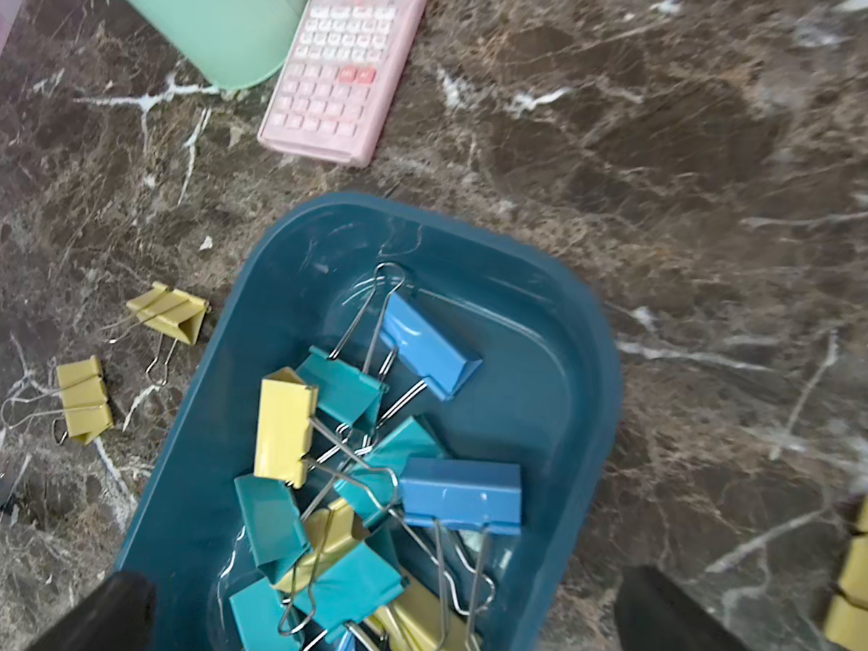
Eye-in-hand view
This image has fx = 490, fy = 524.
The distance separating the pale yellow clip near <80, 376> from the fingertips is 31.7 cm.
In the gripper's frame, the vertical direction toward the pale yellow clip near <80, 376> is down.
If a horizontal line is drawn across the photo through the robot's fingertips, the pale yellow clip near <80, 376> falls above it.
